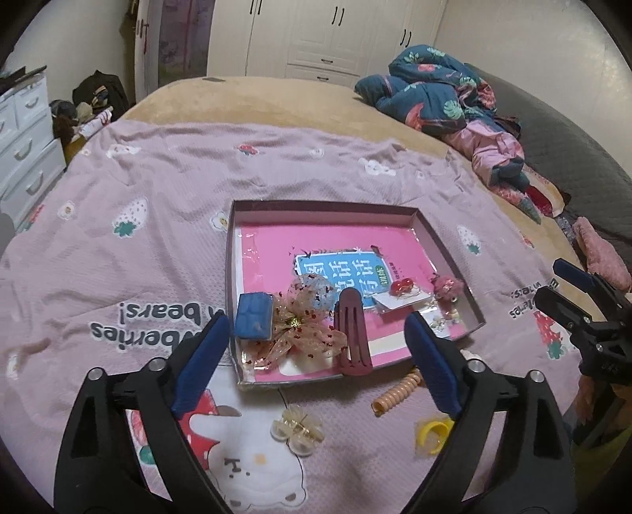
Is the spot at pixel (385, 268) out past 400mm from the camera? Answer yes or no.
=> No
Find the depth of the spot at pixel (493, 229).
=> 468mm
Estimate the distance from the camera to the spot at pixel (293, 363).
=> 216mm
